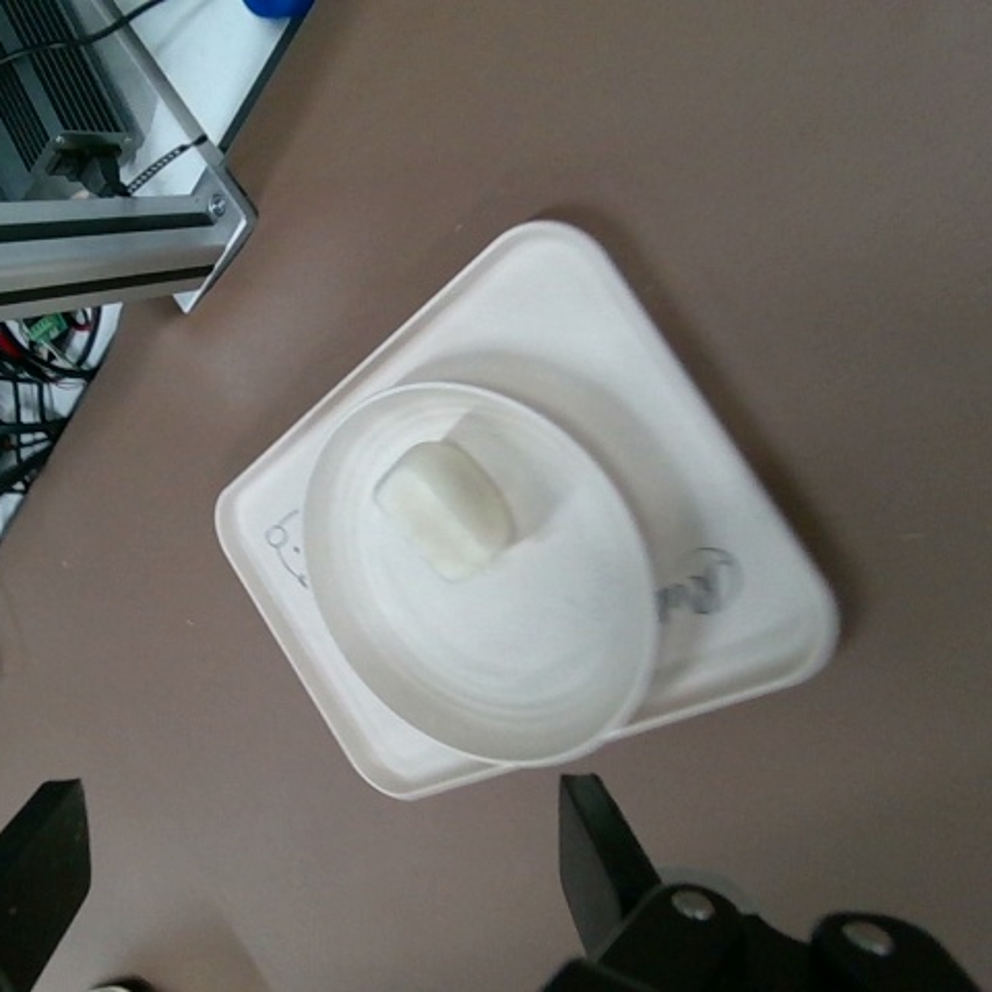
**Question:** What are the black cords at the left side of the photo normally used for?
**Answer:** Carrying electrical power or signals

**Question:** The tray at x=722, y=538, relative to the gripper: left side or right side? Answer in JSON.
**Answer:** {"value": "right"}

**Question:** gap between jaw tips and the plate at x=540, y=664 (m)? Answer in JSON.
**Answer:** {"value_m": 0.256}

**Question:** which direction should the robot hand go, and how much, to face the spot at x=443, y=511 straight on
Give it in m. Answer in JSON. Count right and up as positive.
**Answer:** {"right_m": 0.045, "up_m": 0.028}

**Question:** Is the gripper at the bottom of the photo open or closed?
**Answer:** It is open.

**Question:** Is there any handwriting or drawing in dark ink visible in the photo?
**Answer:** Yes, there are dark ink markings visible.

